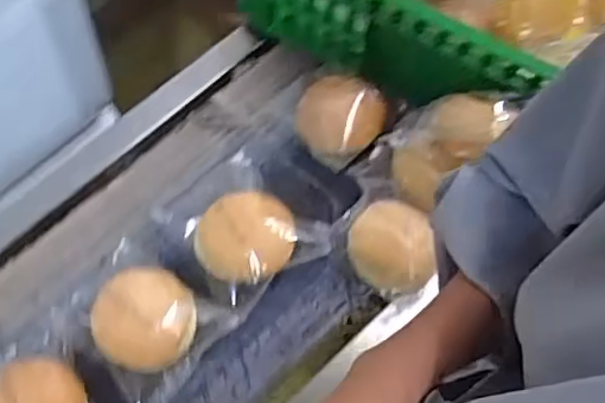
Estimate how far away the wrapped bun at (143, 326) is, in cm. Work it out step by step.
Endpoints: (89, 320), (197, 320)
Real size ≈ 10.8 cm
Size in the image = 197 - 89 = 108 px
Focal length ≈ 710 px
Distance = focal length × real size / size in the image = 710 × 10.8 / 108 = 71.0 cm
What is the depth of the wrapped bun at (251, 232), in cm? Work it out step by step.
Endpoints: (192, 237), (297, 237)
Real size ≈ 10.8 cm
Size in the image = 297 - 192 = 105 px
Distance = focal length × real size / size in the image = 710 × 10.8 / 105 = 73.0 cm
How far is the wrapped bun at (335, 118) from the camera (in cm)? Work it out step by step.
Endpoints: (294, 118), (387, 118)
Real size ≈ 10.2 cm
Size in the image = 387 - 294 = 93 px
Distance = focal length × real size / size in the image = 710 × 10.2 / 93 = 77.9 cm
